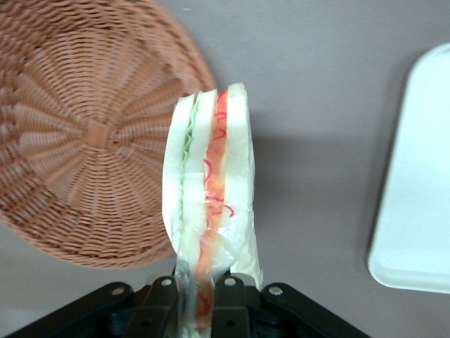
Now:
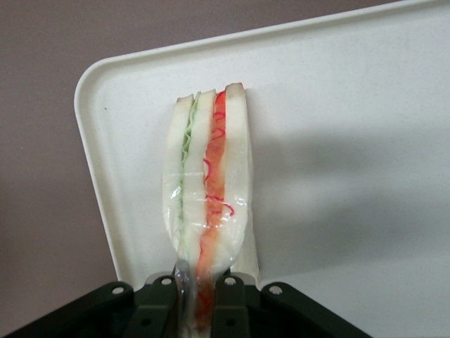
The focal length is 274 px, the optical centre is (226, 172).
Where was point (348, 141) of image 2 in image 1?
out of view
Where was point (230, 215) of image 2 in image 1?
moved
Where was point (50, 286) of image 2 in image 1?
[305, 207]
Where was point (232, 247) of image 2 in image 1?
moved
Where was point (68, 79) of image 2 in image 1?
[400, 49]
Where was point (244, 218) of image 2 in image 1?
moved
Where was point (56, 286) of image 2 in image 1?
[309, 209]
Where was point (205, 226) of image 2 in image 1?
moved
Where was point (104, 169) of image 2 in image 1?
[402, 125]
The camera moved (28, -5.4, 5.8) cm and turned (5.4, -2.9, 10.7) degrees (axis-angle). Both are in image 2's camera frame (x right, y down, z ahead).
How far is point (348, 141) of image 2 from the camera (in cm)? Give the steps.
Match in image 1: out of view, so can't triangulate
Estimated depth ≈ 19.3 cm
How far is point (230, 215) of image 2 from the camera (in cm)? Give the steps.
Match in image 1: it moved, so can't triangulate
Estimated depth ≈ 13.6 cm
